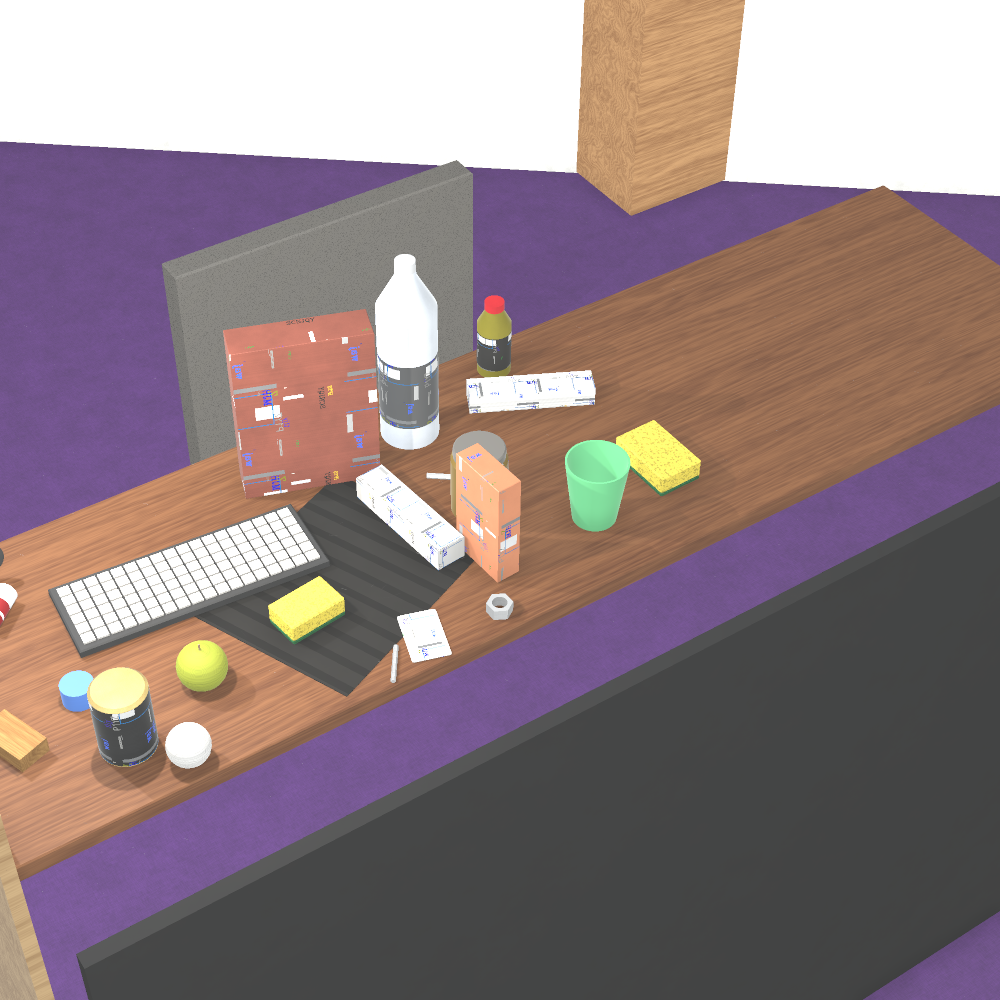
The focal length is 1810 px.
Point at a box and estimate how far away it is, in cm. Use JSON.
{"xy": [410, 517], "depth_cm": 251.3}
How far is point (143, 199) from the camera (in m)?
4.79
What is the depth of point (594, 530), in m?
2.55
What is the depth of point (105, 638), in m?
2.38
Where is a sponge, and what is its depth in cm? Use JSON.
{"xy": [659, 458], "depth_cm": 261.4}
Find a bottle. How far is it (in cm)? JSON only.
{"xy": [407, 358], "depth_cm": 255.7}
